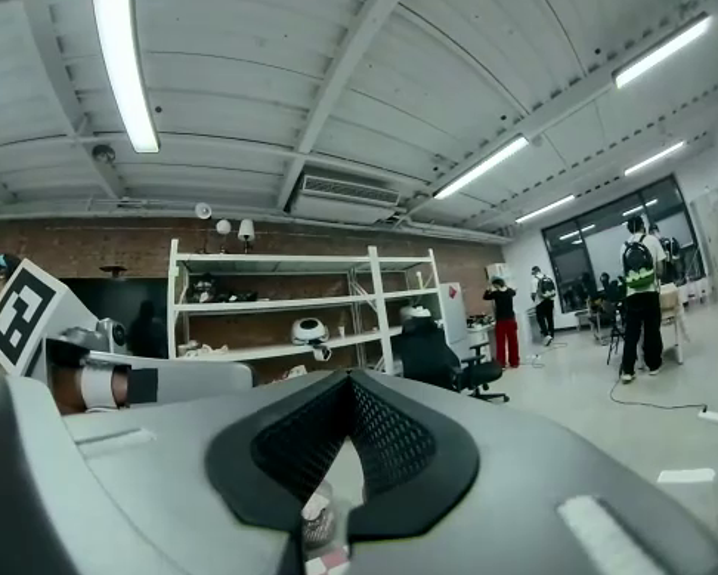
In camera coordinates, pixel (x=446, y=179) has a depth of 102.0 in.
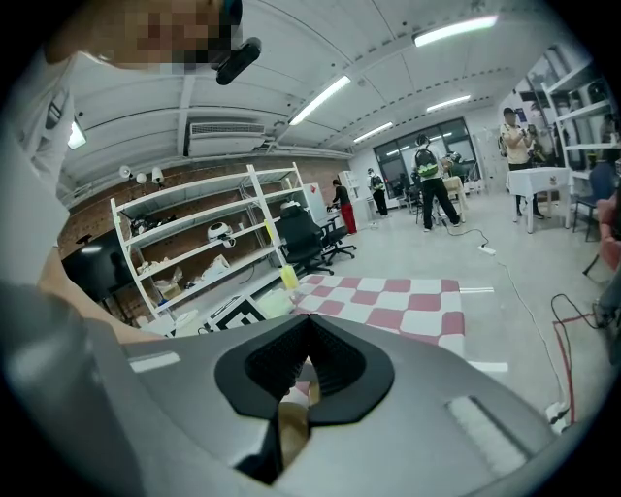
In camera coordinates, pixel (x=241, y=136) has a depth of 78.7 in.
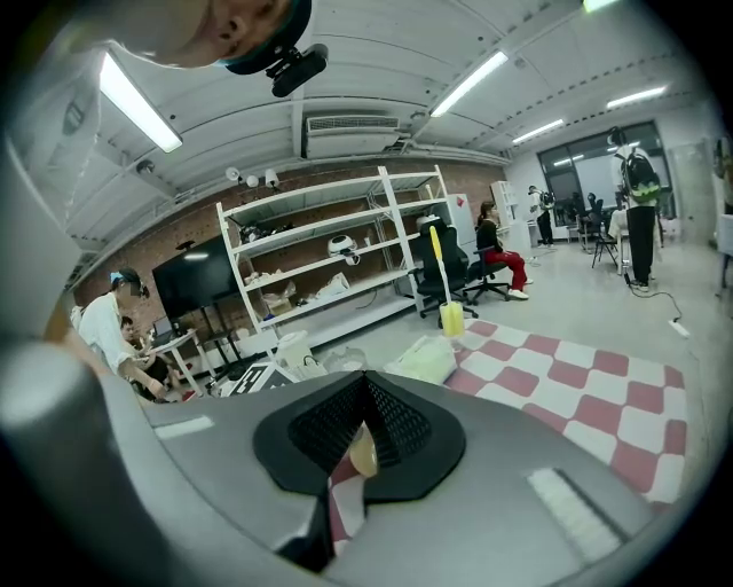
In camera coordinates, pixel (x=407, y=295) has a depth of 102.0 in.
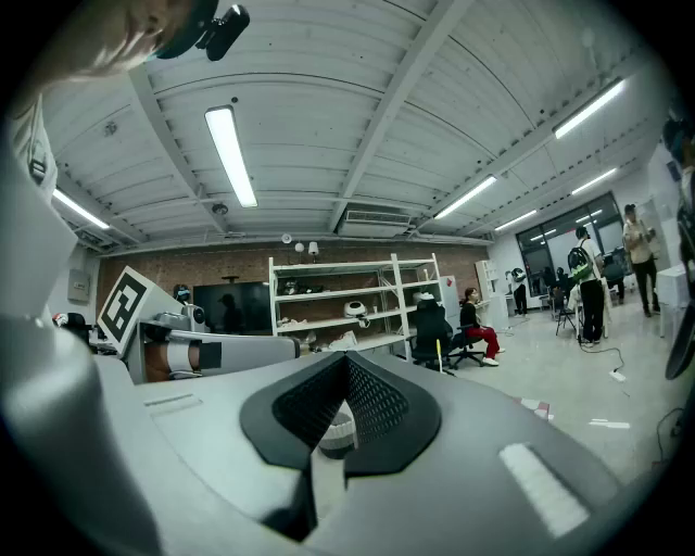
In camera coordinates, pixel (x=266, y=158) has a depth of 58.8 in.
